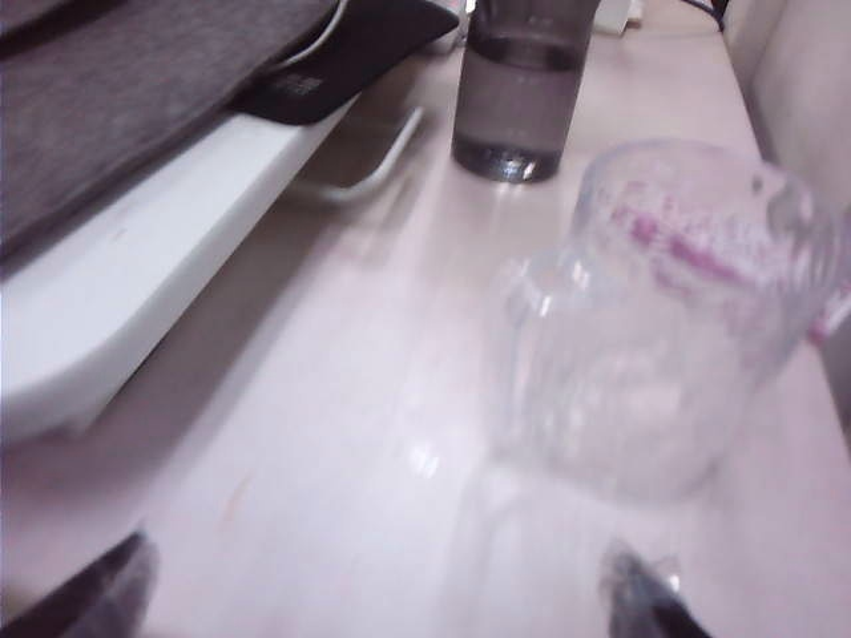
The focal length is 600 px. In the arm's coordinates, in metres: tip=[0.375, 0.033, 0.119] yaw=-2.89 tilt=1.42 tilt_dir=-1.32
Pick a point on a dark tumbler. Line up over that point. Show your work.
Dark tumbler: at (517, 87)
Going straight down, the gripper lands: below the image
Offset right in the image ≈ 0.052 m
Offset up in the image ≈ 0.309 m
Image right, in the arm's axes = (cos(yaw), sin(yaw)) = (cos(-2.89), sin(-2.89)) = (-0.969, -0.249)
Image up, in the arm's axes = (-sin(yaw), cos(yaw)) = (0.249, -0.969)
Move = offset right × image right + offset up × image up = 0.052 × (-0.969, -0.249) + 0.309 × (0.249, -0.969) = (0.027, -0.312) m
Goal = tip + move = (0.375, 0.033) + (0.027, -0.312) = (0.402, -0.279) m
Length of the move = √(0.027² + (-0.312)²) = 0.313 m
Already lined up (within 0.02 m)? 0.313 ≥ 0.02, so no
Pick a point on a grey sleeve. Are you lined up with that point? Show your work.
Grey sleeve: at (93, 113)
Going straight down, the gripper lands: below the image
Offset right in the image ≈ -0.130 m
Offset up in the image ≈ 0.187 m
Image right, in the arm's axes = (cos(yaw), sin(yaw)) = (cos(-2.89), sin(-2.89)) = (-0.969, -0.249)
Image up, in the arm's axes = (-sin(yaw), cos(yaw)) = (0.249, -0.969)
Move = offset right × image right + offset up × image up = -0.130 × (-0.969, -0.249) + 0.187 × (0.249, -0.969) = (0.173, -0.149) m
Goal = tip + move = (0.375, 0.033) + (0.173, -0.149) = (0.548, -0.116) m
Length of the move = √(0.173² + (-0.149)²) = 0.228 m
Lined up (within 0.02 m)? 0.228 ≥ 0.02, so no
